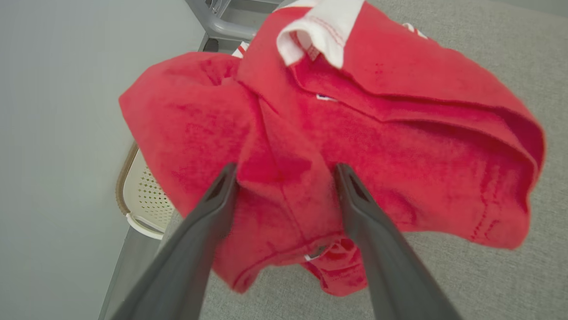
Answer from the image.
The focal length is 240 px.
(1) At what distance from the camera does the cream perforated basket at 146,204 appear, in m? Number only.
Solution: 0.513
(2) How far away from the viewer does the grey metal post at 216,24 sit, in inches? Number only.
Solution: 26.2
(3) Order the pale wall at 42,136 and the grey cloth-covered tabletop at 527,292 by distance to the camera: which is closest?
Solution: grey cloth-covered tabletop
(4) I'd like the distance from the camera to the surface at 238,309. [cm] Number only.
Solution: 18.7
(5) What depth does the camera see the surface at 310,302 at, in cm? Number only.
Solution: 17.6
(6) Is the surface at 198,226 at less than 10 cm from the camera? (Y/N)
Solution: Y
